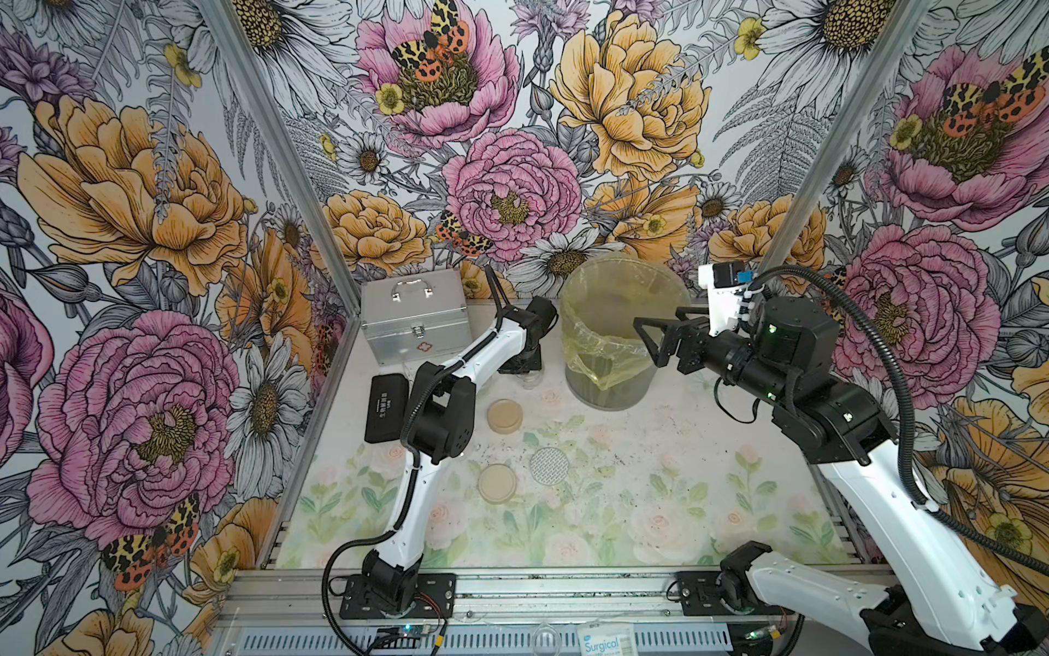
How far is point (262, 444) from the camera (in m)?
0.85
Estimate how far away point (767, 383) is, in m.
0.47
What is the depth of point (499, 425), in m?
0.96
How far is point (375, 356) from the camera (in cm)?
105.9
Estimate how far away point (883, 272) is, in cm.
80.6
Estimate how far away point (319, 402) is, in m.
1.07
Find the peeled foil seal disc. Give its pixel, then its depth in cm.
(549, 465), 90.4 cm
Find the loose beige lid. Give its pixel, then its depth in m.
(504, 416), 0.987 m
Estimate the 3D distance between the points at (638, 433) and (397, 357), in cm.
63.2
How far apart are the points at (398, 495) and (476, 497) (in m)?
0.26
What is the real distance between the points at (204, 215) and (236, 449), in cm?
42.2
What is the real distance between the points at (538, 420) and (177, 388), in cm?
67.1
